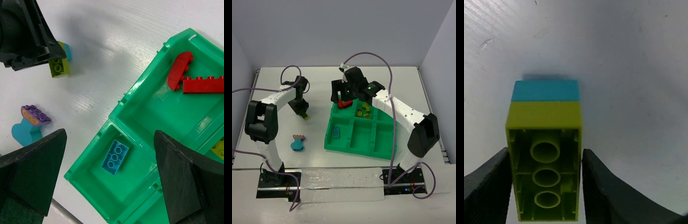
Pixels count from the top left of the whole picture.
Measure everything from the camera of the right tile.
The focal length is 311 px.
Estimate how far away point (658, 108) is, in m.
0.171
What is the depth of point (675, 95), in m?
0.166
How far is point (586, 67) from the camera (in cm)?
15.9
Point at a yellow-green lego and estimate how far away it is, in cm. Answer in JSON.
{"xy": [545, 173], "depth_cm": 14.7}
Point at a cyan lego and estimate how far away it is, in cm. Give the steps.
Position in the image: (546, 90)
Opposite edges: (513, 90), (579, 89)
Size in pixels = sqrt((579 - 513)^2 + (90 - 89)^2) = 66 px
True size ≈ 3.2 cm
Depth = focal length * true size / size in pixels = 311 * 3.2 / 66 = 15.1 cm
